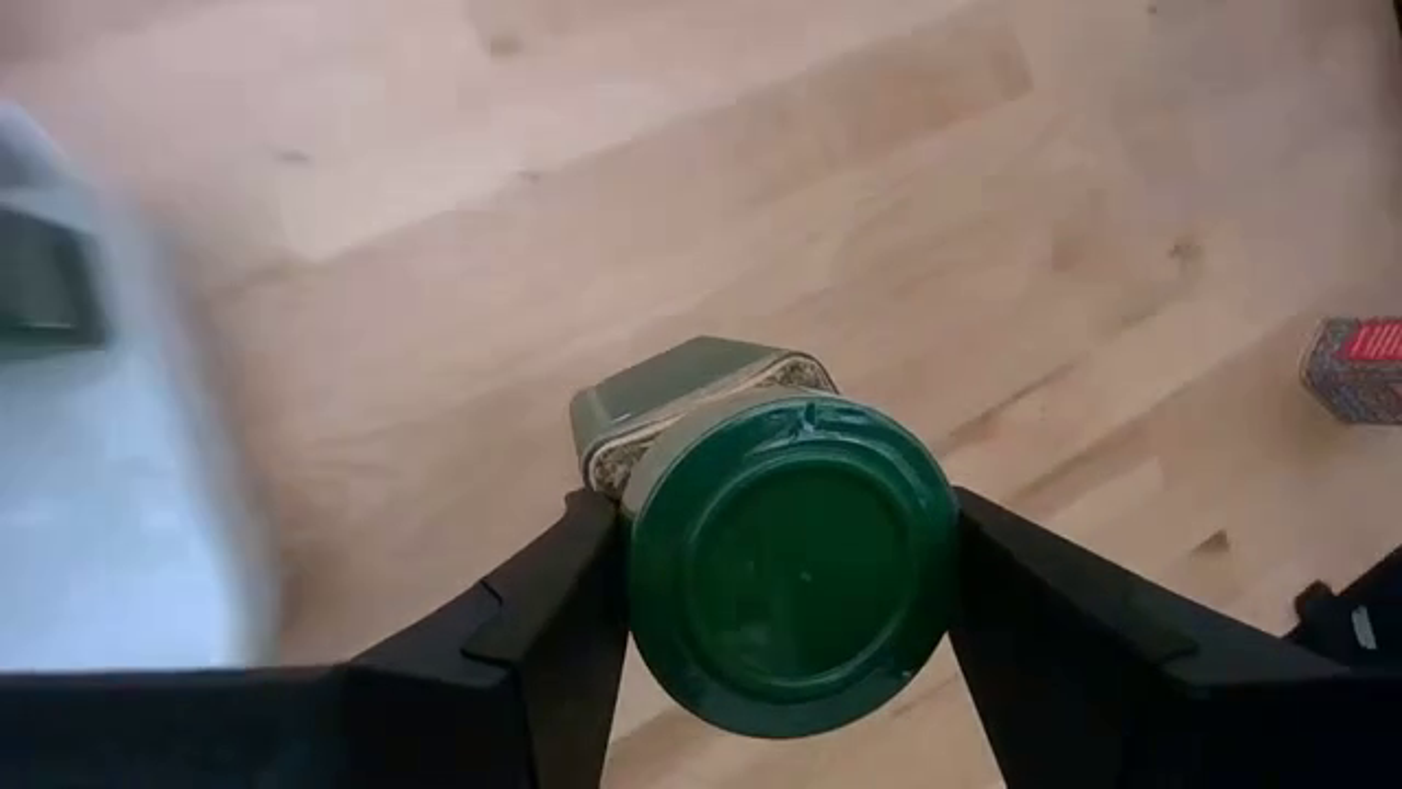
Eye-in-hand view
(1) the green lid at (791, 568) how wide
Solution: 42mm
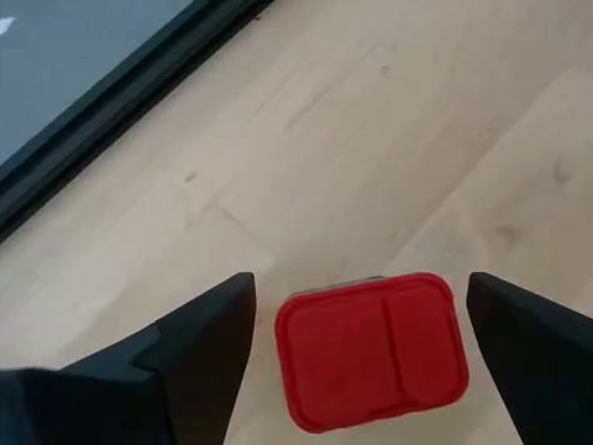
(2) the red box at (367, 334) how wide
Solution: 62mm
